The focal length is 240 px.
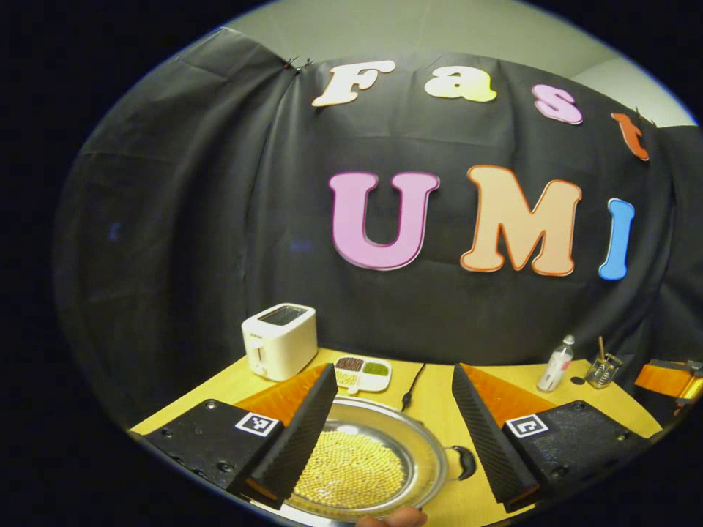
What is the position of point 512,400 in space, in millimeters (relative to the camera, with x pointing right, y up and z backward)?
(71, -75, -72)

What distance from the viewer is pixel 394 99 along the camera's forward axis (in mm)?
559

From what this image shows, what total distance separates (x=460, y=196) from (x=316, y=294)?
1.780ft

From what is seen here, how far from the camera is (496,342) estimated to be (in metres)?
0.55

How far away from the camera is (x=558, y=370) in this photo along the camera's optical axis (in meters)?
0.34

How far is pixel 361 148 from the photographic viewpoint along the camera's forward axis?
62.3cm

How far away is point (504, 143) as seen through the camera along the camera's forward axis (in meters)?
0.45

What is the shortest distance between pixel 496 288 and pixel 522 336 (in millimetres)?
201

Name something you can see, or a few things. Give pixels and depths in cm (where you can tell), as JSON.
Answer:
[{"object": "pot", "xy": [366, 461]}, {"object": "black cord", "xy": [408, 395]}, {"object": "white toaster", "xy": [279, 340], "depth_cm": 49.5}]

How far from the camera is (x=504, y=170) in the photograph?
464 mm

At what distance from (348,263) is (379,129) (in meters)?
0.47

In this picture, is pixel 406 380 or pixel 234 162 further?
pixel 234 162

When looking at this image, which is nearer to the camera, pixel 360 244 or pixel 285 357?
pixel 285 357

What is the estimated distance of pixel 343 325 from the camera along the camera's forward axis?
0.73 metres

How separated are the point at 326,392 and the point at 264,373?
485mm

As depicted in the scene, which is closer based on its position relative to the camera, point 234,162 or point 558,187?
point 558,187

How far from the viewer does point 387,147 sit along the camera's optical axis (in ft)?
1.94

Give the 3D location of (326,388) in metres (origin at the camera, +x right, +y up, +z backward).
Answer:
(-0.018, -0.082, -0.119)
